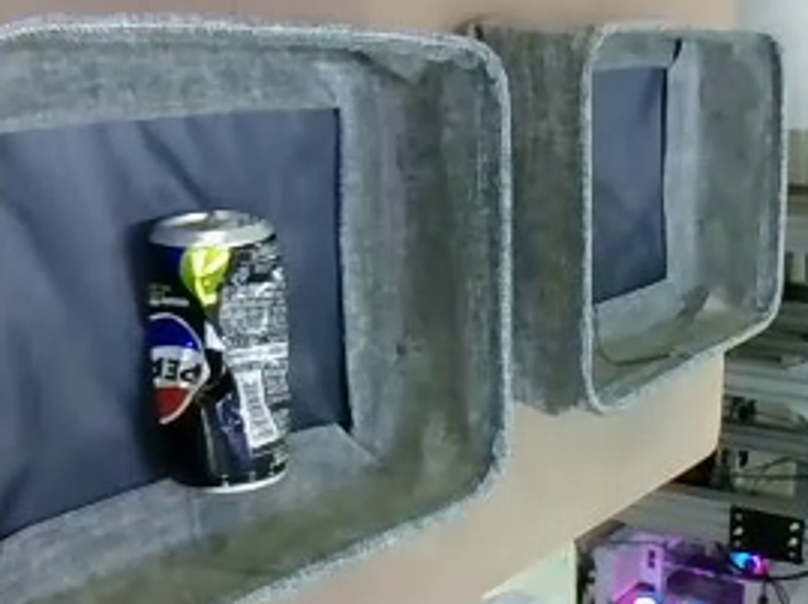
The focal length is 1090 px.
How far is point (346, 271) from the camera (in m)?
0.535
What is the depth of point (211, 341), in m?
0.429
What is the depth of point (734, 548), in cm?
202.3
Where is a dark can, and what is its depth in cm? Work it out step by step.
Location: (217, 353)
Endpoints: (211, 211), (223, 490)
Size in pixels = √((223 − 211)² + (490 − 211)²) = 279 px
Actual size ≈ 11.5 cm
Distance from the camera = focal length × actual size ÷ size in pixels = 1090 × 11.5 ÷ 279 = 44.9 cm
